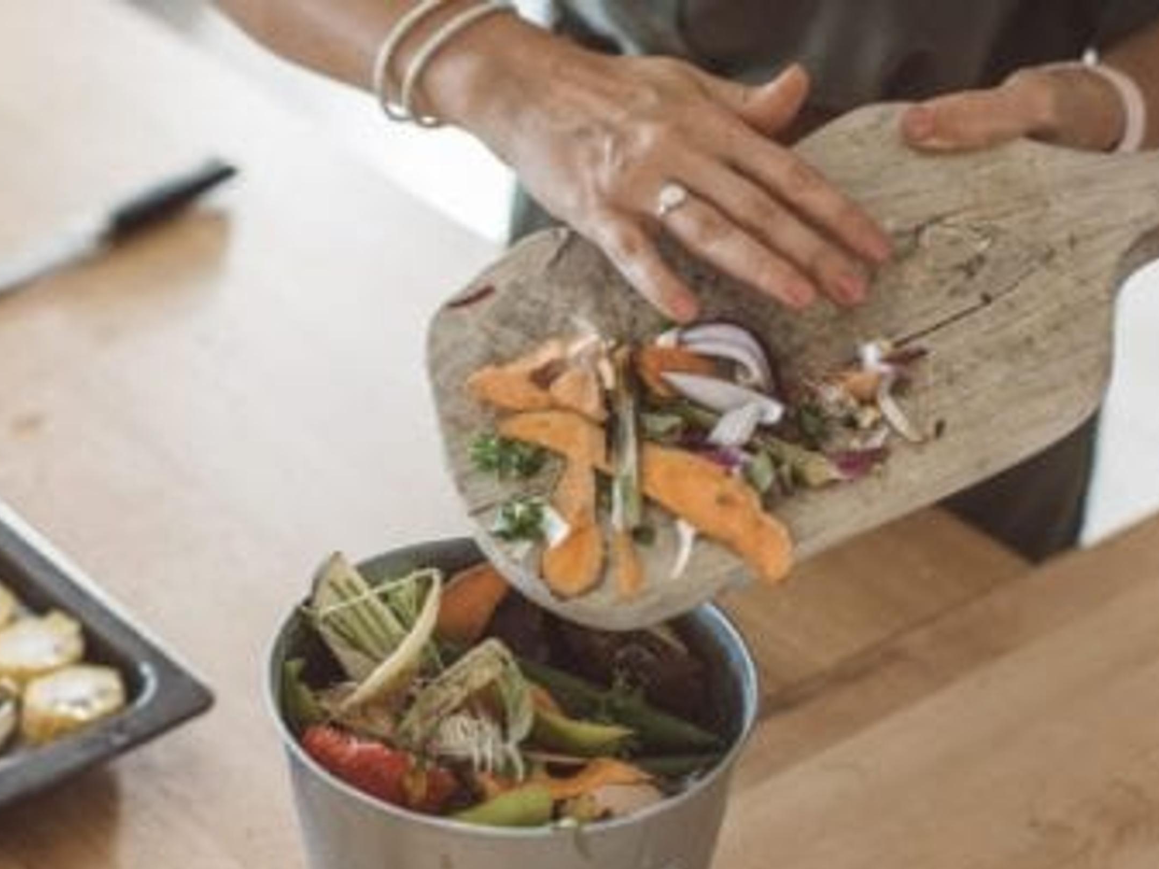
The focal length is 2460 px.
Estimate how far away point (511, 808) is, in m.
1.096
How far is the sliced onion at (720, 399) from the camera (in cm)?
129.7
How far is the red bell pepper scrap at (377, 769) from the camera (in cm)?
112.0
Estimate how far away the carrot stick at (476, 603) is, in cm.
123.5
